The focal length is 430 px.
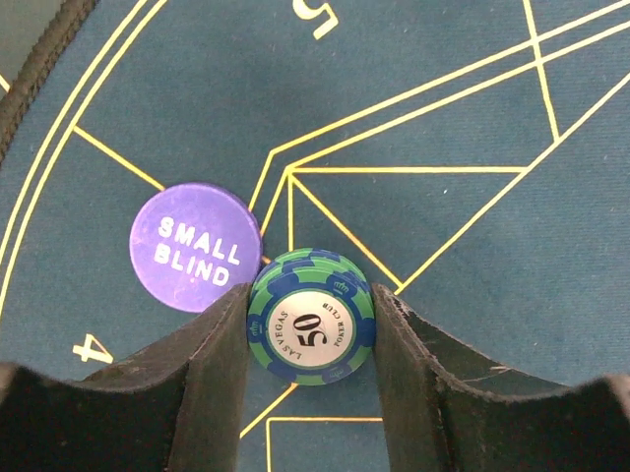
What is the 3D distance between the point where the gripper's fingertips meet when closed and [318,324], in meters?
0.019

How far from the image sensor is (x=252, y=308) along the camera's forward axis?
131 mm

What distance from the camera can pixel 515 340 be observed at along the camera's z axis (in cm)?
16.3

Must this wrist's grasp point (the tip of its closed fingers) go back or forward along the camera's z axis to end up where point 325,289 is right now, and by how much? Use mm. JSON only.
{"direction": "back", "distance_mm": 20}

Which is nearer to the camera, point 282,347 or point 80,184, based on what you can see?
point 282,347

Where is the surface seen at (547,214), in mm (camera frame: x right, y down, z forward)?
(84, -8, 154)

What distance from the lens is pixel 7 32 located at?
0.481 ft

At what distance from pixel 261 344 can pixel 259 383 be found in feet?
0.143

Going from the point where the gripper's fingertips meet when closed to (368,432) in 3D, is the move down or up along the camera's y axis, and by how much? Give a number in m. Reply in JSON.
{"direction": "down", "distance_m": 0.051}

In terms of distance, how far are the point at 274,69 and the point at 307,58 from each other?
0.012m

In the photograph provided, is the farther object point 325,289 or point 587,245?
point 587,245

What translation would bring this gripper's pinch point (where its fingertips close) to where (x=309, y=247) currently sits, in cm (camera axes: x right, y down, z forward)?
(0.0, -2.4, 0.9)

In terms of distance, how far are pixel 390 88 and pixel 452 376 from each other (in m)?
0.104

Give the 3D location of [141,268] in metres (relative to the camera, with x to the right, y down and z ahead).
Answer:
(-0.063, 0.012, 0.155)

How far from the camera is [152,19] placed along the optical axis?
143 mm

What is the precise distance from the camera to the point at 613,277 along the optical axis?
0.158m

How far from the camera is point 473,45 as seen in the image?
14.3cm

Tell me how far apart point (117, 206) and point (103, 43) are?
56 mm

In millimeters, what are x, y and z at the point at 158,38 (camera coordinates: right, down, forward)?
(-53, -66, 144)

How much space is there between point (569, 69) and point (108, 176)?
0.539ft

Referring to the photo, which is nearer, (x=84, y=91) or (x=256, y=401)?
(x=84, y=91)

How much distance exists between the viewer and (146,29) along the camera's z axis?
0.143m

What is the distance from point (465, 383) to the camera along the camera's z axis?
0.067 meters

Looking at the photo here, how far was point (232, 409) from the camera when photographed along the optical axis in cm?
10.9

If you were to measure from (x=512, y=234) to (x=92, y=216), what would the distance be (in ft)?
0.504
